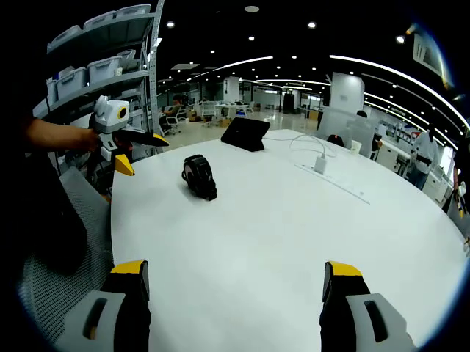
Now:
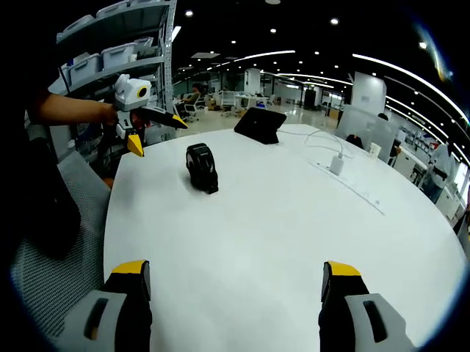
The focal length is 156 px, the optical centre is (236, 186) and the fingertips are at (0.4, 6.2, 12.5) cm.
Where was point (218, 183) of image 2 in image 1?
[216, 190]
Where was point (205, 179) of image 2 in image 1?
[204, 187]
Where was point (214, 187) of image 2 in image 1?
[213, 194]
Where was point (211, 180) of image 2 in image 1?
[209, 188]
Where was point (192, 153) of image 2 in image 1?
[191, 164]
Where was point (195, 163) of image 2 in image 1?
[194, 173]
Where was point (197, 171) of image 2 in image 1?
[196, 180]
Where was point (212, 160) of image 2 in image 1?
[210, 169]
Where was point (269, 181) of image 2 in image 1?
[261, 185]
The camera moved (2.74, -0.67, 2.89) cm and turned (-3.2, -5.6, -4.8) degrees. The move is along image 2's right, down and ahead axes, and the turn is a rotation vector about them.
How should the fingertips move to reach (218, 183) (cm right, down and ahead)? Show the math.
In image 1: (216, 190)
Lens distortion: too large to triangulate
Depth: about 33.1 cm
Right of the camera: about -4.0 cm
Down from the camera: about -0.7 cm
Offset = (right, down, depth) - fingertips = (-4.0, -0.7, 33.1) - (0.4, 6.2, 12.5) = (-4.4, -6.9, 20.6) cm
Between the fingers? no
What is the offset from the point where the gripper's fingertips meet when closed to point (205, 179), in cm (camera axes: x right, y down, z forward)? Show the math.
In image 1: (204, 187)
Lens distortion: small
Corrected for the turn = (204, 187) rotated by (3.2, 5.6, 4.8) degrees = (220, 176)
Shift in x = 220 - 205 = 15 px
Pixels from centre = 220 - 236 = -16 px
Depth = (focal length * move right - pixels from centre * move ahead) / shift = (156 * 2.74 - (-16) * 2.89) / 15 = (427.44 - (-46.24)) / 15 = 473.68 / 15 = 31.6 cm
Right of the camera = (x - centre x) * depth / focal length = (205 - 236) * 31.6 / 156 = -6.3 cm
Down from the camera = (y - centre y) * depth / focal length = (179 - 186) * 31.6 / 156 = -1.4 cm
Offset = (right, down, depth) - fingertips = (-6.3, -1.4, 31.6) - (0.4, 6.2, 12.5) = (-6.7, -7.6, 19.1) cm
Between the fingers? no
